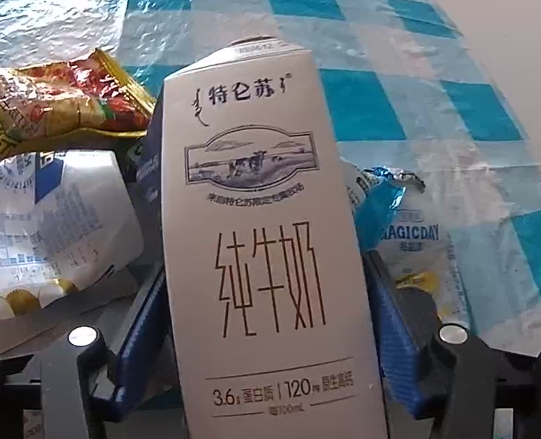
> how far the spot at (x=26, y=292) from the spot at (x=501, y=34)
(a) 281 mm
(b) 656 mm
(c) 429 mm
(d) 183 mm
(b)
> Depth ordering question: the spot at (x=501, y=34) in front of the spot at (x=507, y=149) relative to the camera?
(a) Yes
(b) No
(b)
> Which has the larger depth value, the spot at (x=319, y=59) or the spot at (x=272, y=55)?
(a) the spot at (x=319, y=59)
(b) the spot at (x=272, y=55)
(a)
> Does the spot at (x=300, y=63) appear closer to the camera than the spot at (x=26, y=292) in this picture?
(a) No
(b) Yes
(a)
